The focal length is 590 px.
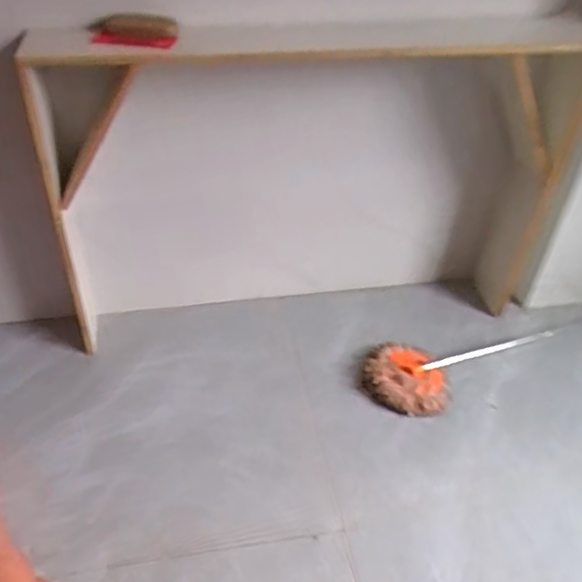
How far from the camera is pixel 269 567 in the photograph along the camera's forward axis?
3.960 ft

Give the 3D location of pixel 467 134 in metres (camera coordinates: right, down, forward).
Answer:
(0.449, -0.398, 1.513)

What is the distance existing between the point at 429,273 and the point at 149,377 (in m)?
0.915

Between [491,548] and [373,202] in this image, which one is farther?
[373,202]

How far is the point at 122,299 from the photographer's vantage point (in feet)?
5.550

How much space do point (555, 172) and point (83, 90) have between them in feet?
3.898

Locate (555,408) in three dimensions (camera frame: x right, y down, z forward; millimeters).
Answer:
(685, 303, 1548)

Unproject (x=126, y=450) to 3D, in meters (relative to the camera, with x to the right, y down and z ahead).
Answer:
(-0.395, 0.384, 1.409)

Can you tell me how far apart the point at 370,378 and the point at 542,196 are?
0.652 m

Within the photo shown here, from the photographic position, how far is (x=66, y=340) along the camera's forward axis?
1.612 m

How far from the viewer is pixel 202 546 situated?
1233 mm

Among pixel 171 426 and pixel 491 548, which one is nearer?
pixel 491 548

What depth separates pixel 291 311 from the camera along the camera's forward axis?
5.816 ft

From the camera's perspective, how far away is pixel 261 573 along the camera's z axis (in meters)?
1.198

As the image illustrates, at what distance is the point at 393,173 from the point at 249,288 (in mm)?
545

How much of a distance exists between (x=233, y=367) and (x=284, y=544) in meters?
0.510

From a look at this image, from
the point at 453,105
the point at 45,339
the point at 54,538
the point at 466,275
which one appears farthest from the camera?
the point at 466,275

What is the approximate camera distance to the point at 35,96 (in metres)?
1.061

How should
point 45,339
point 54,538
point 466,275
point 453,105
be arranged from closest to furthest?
point 54,538, point 453,105, point 45,339, point 466,275

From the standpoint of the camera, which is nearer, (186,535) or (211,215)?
(186,535)

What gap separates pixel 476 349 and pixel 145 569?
1027mm

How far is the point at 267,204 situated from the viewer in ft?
5.424

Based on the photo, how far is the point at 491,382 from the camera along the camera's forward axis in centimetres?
158.5
